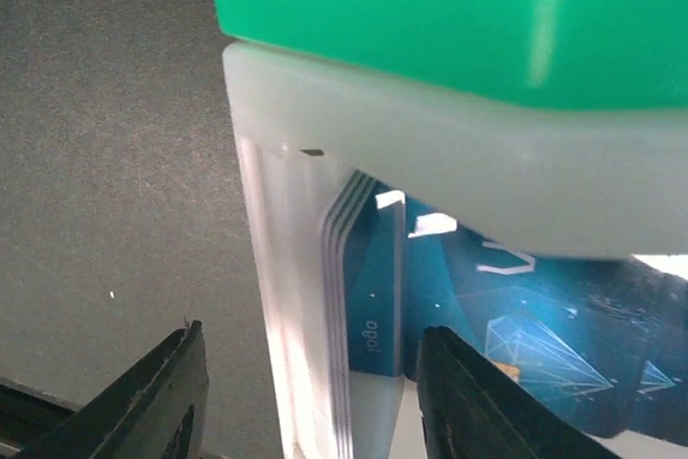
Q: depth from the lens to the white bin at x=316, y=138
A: 6.3 cm
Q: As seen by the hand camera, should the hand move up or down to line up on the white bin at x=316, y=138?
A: up
